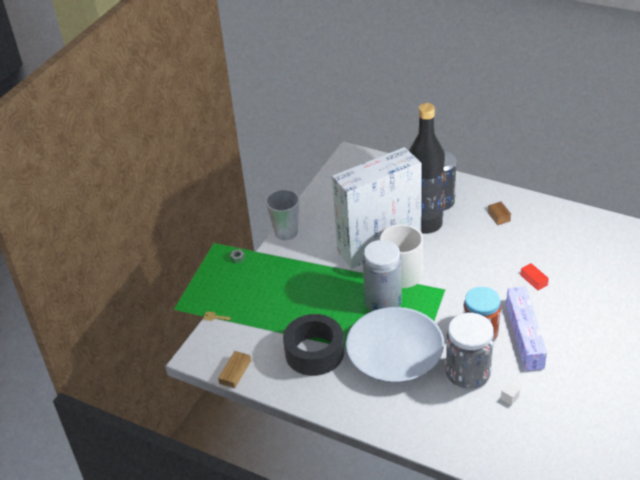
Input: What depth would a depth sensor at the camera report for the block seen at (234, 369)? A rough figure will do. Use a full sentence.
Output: Seen from the camera, the block seen at (234, 369) lies at a depth of 187 cm.
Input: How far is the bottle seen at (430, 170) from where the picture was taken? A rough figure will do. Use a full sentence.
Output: From where the picture was taken, the bottle seen at (430, 170) is about 202 cm away.
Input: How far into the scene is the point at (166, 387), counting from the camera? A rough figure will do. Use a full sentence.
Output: Along the camera's viewing axis, the point at (166, 387) is 260 cm out.
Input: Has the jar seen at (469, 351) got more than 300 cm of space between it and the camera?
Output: Nope.
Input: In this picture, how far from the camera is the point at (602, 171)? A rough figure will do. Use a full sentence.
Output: The camera sees the point at (602, 171) at a depth of 340 cm.
